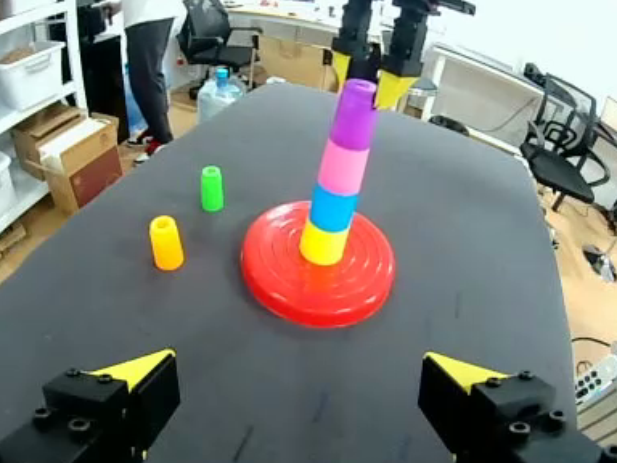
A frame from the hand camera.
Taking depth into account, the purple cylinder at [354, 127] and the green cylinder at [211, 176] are 22 centimetres apart.
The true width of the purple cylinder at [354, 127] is 3 centimetres.
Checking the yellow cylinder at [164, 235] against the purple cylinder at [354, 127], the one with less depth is the purple cylinder.
